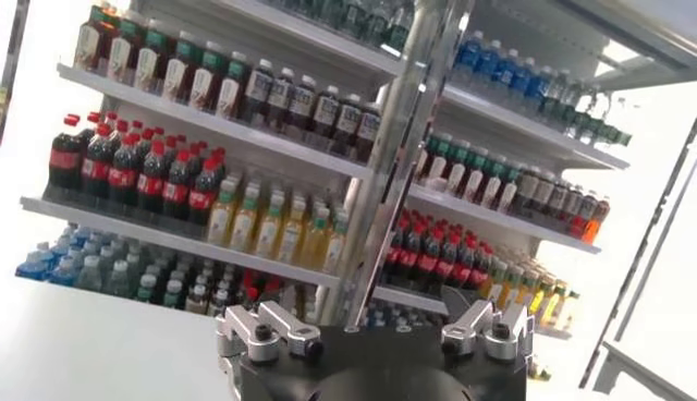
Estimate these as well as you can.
Which one is farther, camera-wise: the surface at column 124, row 264 or the surface at column 541, row 82?
Answer: surface at column 541, row 82
I want to know how far the surface at column 485, row 172 is from the surface at column 463, row 117. Use m. Digits only.
Answer: 0.30
Which is the closer of the two, the surface at column 260, row 159 or the surface at column 194, row 190?
Answer: surface at column 194, row 190
Kindly provide the distance between the surface at column 541, row 82 and the surface at column 124, row 264. Use m. Digits only.
Answer: 1.47
the depth at the surface at column 463, row 117? Use m. Digits only.
Answer: 1.43
Roughly how far is the surface at column 260, row 159 from the surface at column 392, row 324 in the actual scene? Use m. Digits only.
Answer: 0.78
How far into the scene is the surface at column 392, row 324, counting from the camera? Use m. Digits only.
Answer: 1.30
